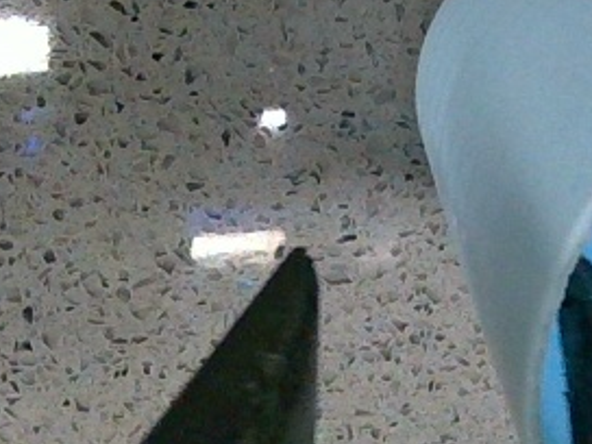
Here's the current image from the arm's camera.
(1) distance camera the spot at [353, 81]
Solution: 0.157 m
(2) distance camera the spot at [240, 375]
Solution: 0.079 m
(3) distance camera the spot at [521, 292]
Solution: 0.085 m
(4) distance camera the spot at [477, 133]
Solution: 0.111 m
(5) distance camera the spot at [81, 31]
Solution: 0.145 m
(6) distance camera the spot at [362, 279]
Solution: 0.172 m
